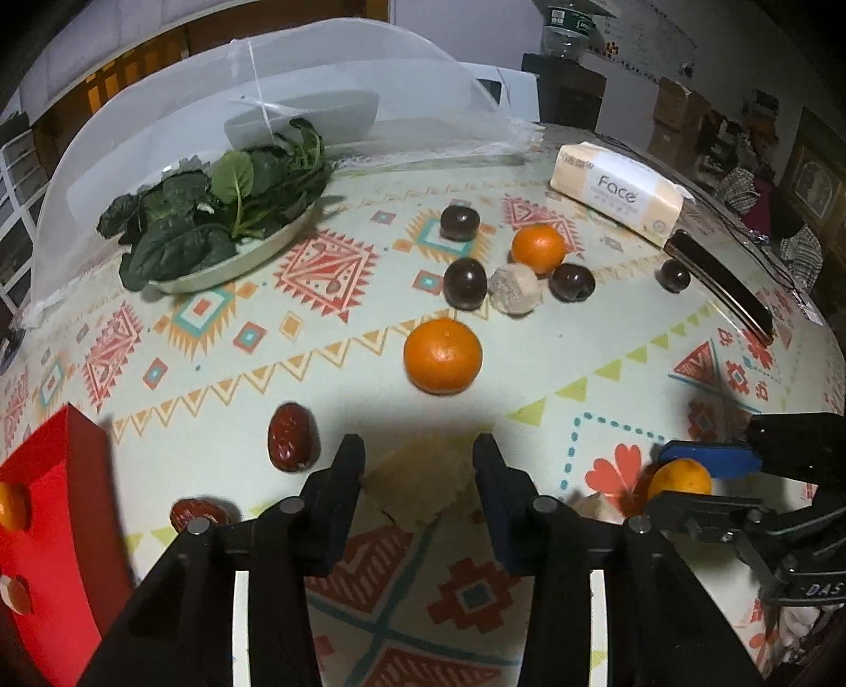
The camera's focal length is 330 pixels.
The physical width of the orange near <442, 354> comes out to 0.035 metres.
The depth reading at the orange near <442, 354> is 0.136 metres.
